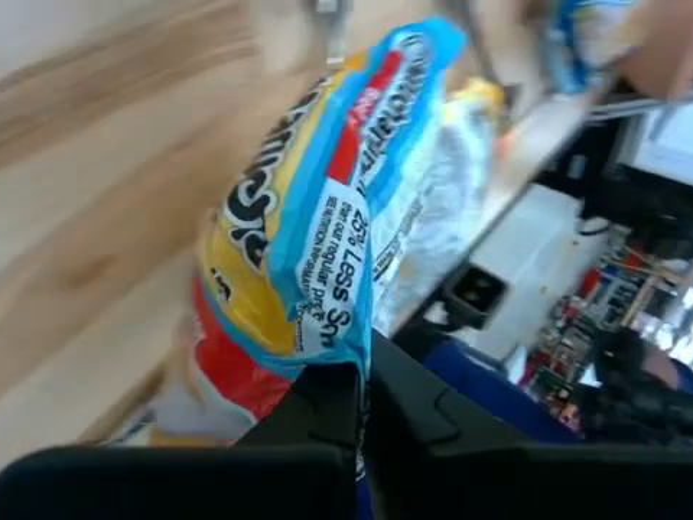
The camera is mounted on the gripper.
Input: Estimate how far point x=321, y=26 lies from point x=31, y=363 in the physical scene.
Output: 17.1 cm
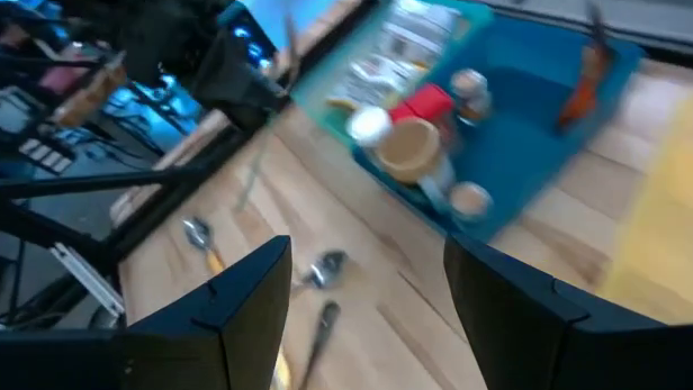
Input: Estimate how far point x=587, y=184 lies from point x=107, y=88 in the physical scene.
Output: 161.5 cm
